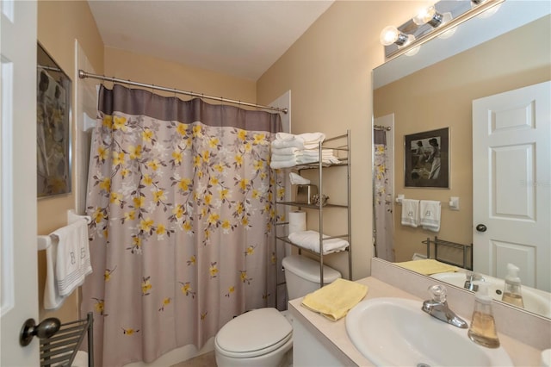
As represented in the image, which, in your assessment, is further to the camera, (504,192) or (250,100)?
(250,100)

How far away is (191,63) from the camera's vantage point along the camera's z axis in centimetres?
219

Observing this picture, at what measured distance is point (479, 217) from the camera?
2.64 feet

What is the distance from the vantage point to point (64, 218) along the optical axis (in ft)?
3.51

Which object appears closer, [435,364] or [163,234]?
[435,364]

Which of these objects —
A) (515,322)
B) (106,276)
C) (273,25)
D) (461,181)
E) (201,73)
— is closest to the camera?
(515,322)

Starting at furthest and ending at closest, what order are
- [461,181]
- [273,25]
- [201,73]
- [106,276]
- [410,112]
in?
[201,73] > [273,25] > [106,276] > [410,112] > [461,181]

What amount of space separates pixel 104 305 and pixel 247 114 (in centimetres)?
164

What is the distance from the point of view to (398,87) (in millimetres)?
1071

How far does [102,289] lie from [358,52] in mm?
2127

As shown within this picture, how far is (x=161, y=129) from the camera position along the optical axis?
5.00ft

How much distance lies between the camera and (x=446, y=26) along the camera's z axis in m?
0.90

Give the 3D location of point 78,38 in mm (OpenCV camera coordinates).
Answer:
(-1139, -840, 1275)

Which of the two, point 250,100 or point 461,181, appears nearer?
point 461,181

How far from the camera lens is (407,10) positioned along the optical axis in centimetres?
103

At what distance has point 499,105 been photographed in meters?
0.75

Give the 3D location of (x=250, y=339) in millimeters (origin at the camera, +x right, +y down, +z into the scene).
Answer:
(-141, 865, 1227)

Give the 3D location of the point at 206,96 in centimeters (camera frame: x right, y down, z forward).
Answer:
(-50, -63, 160)

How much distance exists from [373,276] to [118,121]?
1758 mm

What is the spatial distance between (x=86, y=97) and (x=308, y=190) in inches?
61.3

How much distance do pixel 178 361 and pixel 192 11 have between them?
248 cm

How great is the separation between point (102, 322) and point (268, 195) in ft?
4.55

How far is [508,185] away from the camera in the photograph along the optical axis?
2.42ft
